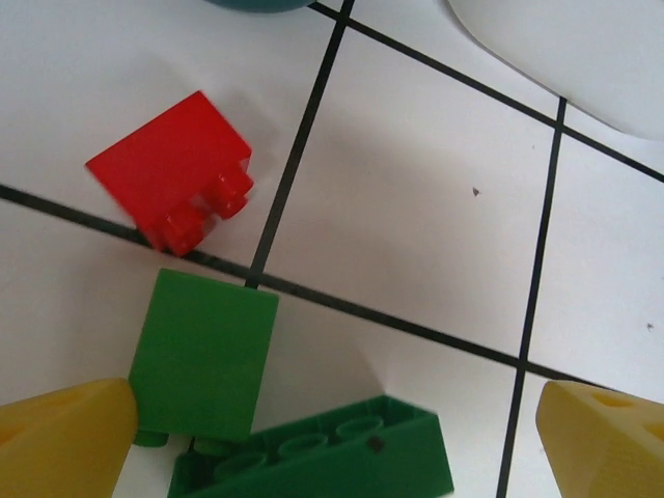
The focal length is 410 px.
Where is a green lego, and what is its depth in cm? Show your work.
Pixel: (203, 342)
Edge pixels: (183, 434), (216, 281)
Apparent size = √((216 − 183)² + (434 − 281)²) = 157 px
True size ≈ 3.7 cm
Depth = focal length × true size / apparent size = 410 × 3.7 / 157 = 9.7 cm
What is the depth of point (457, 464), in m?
0.132
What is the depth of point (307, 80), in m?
0.141
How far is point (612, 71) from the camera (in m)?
0.145
